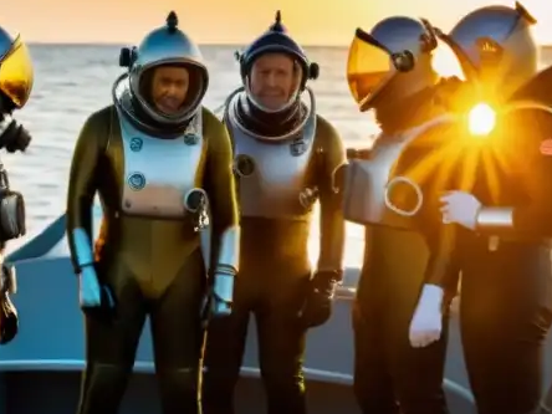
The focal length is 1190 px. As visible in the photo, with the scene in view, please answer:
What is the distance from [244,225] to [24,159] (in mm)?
25313

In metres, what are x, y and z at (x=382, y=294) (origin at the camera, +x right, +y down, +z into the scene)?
(0.35, 0.29, 3.94)

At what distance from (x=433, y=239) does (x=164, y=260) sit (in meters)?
0.90

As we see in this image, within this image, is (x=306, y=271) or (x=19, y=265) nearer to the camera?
(x=306, y=271)

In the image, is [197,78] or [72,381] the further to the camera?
[72,381]

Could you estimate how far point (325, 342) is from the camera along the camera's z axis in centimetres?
539

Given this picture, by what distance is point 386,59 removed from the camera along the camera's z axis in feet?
12.7

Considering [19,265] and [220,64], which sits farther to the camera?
[220,64]

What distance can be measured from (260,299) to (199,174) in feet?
1.88

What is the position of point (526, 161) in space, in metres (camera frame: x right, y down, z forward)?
(0.67, -0.12, 3.22)

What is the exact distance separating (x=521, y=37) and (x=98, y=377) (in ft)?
5.62

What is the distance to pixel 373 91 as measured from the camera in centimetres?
392

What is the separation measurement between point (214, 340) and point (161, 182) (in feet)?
2.42

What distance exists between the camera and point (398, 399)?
4152 millimetres

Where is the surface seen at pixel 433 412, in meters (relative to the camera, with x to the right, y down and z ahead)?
(0.50, 0.66, 3.82)

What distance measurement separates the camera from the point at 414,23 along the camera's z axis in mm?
3906

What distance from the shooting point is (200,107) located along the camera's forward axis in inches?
153

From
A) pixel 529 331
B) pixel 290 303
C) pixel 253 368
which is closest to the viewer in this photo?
pixel 529 331

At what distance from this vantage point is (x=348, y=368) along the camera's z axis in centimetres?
525

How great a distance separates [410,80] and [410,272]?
2.05 feet

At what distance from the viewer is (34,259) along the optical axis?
5.91m

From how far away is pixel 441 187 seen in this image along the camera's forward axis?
361cm

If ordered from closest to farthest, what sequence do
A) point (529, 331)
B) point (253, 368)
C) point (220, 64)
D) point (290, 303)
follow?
point (529, 331) < point (290, 303) < point (253, 368) < point (220, 64)
